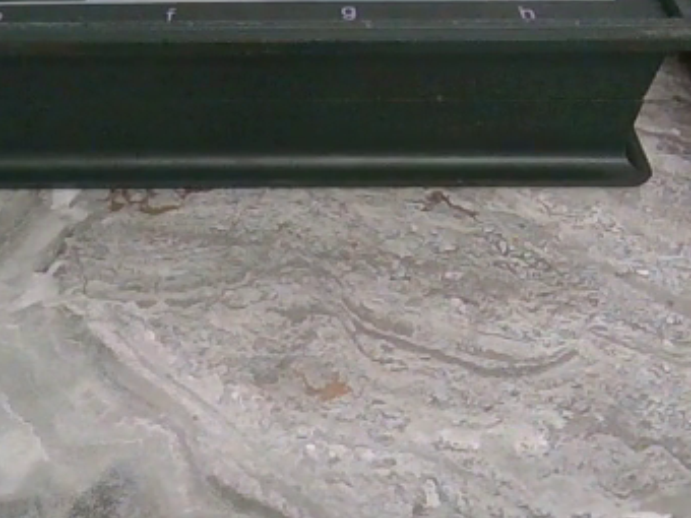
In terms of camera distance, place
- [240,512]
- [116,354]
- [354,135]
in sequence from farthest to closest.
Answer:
[354,135]
[116,354]
[240,512]

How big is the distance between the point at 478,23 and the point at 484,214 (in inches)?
1.84

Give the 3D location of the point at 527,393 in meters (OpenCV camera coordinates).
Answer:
(0.038, 0.029, 0.173)

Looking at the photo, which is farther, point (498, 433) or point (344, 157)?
point (344, 157)

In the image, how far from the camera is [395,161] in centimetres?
20.7

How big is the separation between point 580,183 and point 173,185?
10.4 centimetres

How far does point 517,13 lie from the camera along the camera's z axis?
0.619ft

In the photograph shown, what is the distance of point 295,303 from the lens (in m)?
0.18

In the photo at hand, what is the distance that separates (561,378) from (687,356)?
3.0 cm

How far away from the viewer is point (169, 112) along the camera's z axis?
0.628 ft

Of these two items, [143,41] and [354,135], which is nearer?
[143,41]

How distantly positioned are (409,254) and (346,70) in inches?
1.79

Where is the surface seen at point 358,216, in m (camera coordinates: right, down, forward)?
(0.003, -0.010, 0.203)

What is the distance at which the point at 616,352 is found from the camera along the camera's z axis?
0.597 feet

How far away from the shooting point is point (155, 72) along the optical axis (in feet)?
0.60

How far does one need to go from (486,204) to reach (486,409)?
6.0 centimetres

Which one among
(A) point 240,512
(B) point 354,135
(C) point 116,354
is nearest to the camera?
(A) point 240,512

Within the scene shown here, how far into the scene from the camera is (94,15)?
0.591ft

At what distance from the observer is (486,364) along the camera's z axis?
0.581 ft

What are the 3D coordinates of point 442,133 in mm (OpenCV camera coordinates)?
(23, -31, 204)

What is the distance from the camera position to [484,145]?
20.8cm

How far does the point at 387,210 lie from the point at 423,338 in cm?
3.9

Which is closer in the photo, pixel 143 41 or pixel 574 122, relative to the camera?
pixel 143 41
